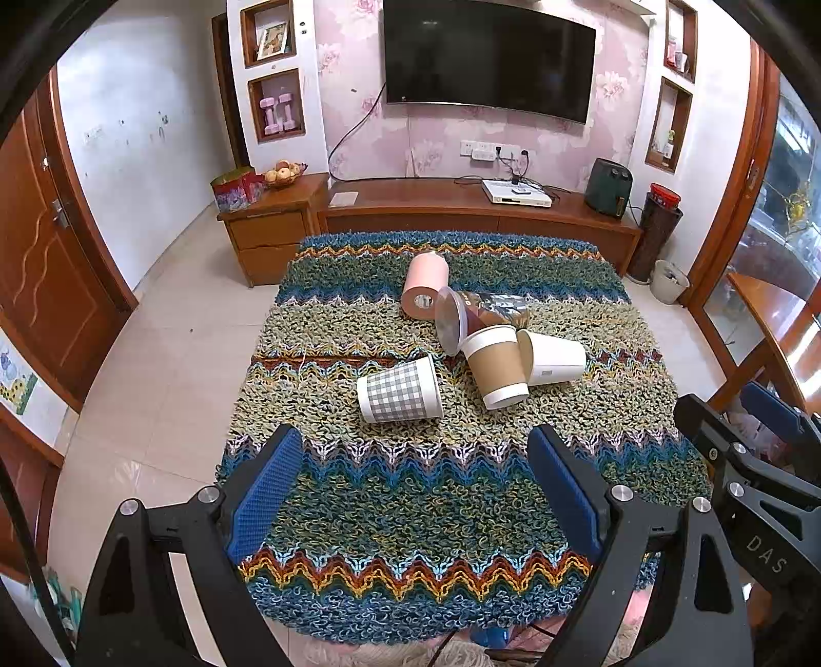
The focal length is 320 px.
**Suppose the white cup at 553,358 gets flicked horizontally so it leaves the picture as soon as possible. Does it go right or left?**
right

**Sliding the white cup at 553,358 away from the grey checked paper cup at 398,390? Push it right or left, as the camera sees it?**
right

